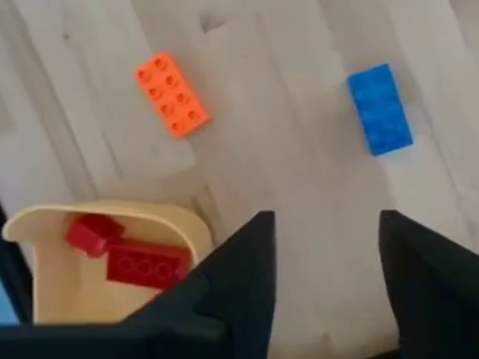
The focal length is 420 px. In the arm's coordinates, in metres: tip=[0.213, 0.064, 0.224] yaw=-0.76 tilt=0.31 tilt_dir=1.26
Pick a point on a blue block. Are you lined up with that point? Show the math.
Blue block: pixel (372, 87)
Where the gripper would land: (339, 159)
Gap right in the picture ~ 0.025 m
Gap up in the picture ~ 0.057 m
Picture right, in the arm's axes = (cos(yaw), sin(yaw)) = (cos(-0.76), sin(-0.76)) = (0.725, -0.689)
Picture up, in the arm's axes = (-sin(yaw), cos(yaw)) = (0.689, 0.725)
Move = gap right * picture right + gap up * picture up = 0.025 * (0.725, -0.689) + 0.057 * (0.689, 0.725) = (0.057, 0.024) m
Target = tip + move = (0.213, 0.064) + (0.057, 0.024) = (0.270, 0.088) m
Distance to move = sqrt(0.057**2 + 0.024**2) = 0.062 m
Lined up (within 0.02 m)? 0.062 >= 0.02, so no
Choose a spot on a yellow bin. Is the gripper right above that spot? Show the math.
Yellow bin: pixel (77, 297)
Where the gripper would land: (339, 159)
Gap right in the picture ~ -0.221 m
Gap up in the picture ~ -0.122 m
Picture right, in the arm's axes = (cos(yaw), sin(yaw)) = (cos(-0.76), sin(-0.76)) = (0.725, -0.689)
Picture up, in the arm's axes = (-sin(yaw), cos(yaw)) = (0.689, 0.725)
Move = gap right * picture right + gap up * picture up = -0.221 * (0.725, -0.689) + (-0.122) * (0.689, 0.725) = (-0.244, 0.064) m
Target = tip + move = (0.213, 0.064) + (-0.244, 0.064) = (-0.031, 0.128) m
Distance to move = sqrt((-0.244)**2 + 0.064**2) = 0.252 m
Lined up (within 0.02 m)? 0.252 >= 0.02, so no
